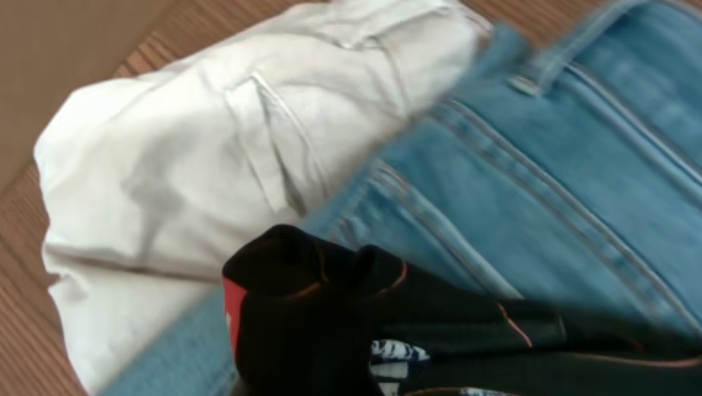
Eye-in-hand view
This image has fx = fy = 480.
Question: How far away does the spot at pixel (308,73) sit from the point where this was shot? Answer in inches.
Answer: ~8.3 in

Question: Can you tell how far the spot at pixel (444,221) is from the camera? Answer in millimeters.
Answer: ~178 mm

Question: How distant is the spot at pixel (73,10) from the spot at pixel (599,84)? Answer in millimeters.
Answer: ~258 mm

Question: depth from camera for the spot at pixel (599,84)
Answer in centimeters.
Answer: ~17.4 cm

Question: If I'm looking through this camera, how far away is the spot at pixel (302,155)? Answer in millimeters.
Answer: ~205 mm

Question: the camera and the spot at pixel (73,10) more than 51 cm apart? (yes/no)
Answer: No

